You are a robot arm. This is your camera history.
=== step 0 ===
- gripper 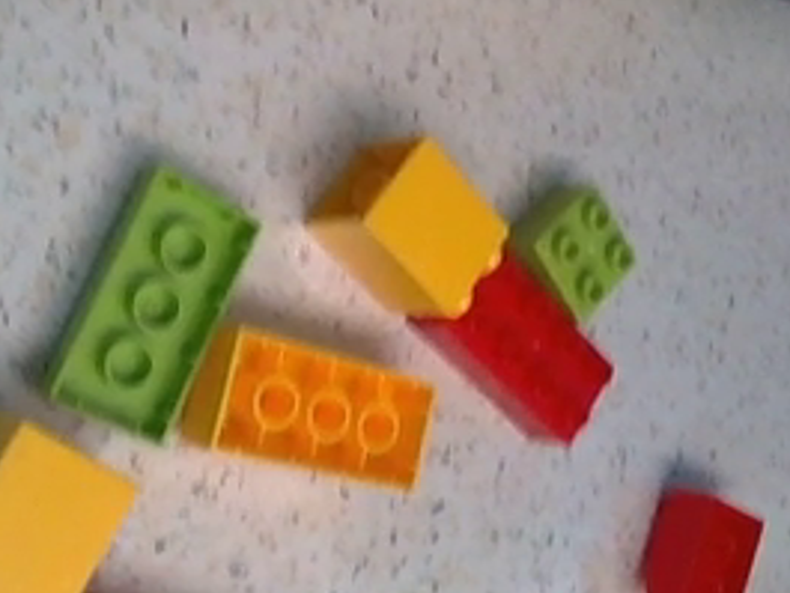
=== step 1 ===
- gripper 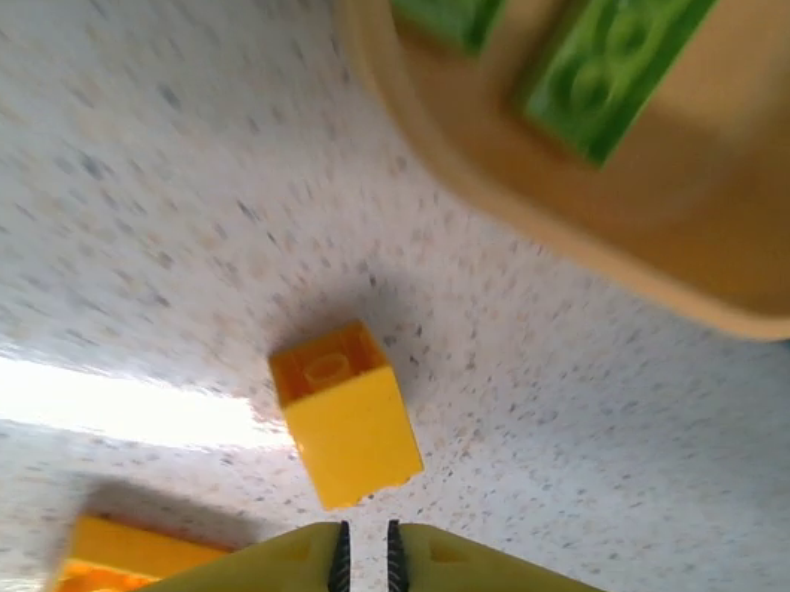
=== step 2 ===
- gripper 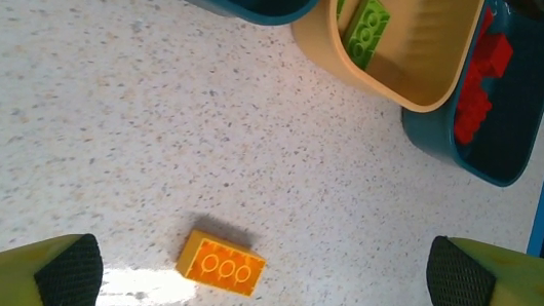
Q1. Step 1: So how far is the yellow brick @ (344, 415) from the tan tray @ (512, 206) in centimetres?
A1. Roughly 7.4 centimetres.

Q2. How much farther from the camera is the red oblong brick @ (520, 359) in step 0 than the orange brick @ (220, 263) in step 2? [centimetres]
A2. 4.9 centimetres.

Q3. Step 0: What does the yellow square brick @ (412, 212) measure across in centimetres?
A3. Roughly 4.9 centimetres.

